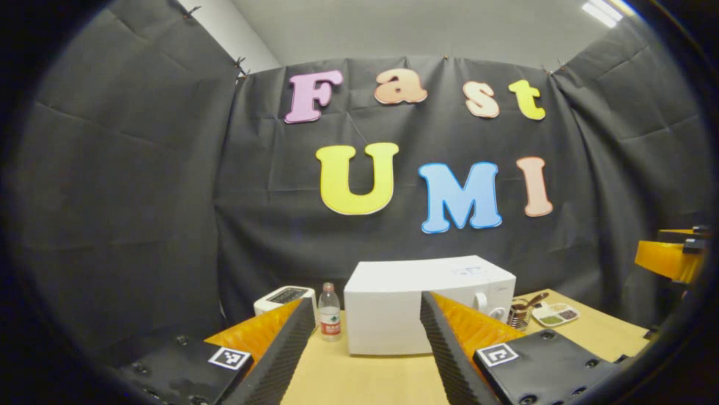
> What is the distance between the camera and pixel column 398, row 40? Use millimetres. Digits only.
2024
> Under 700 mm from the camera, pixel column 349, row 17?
Nope.
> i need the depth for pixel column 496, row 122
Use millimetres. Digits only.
971
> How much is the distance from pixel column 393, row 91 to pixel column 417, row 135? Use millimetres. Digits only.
304
